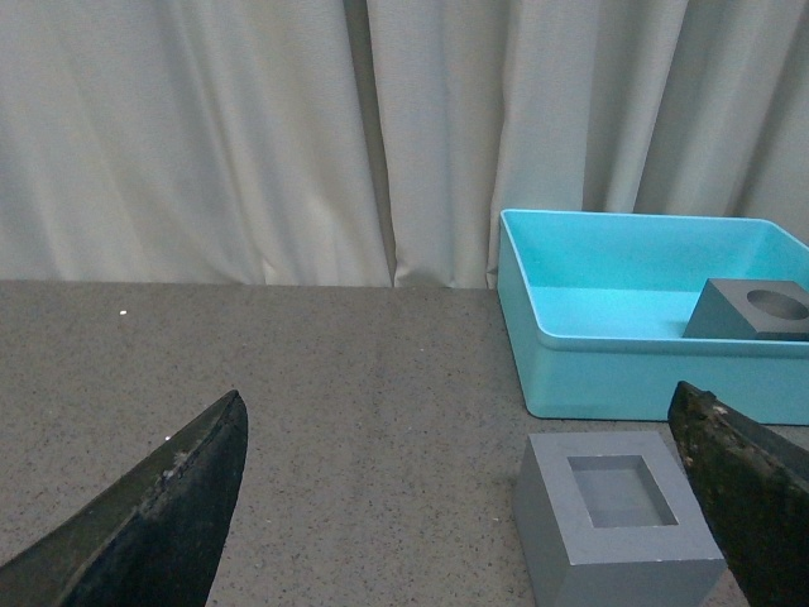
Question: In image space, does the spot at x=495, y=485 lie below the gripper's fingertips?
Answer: Yes.

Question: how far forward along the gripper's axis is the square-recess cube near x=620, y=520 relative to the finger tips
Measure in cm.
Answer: 12.2 cm from the fingertips.

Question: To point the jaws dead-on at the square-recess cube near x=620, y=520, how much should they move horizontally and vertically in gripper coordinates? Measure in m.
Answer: Go 0.122 m right and 0.197 m down.

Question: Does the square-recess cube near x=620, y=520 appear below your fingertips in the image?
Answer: Yes.

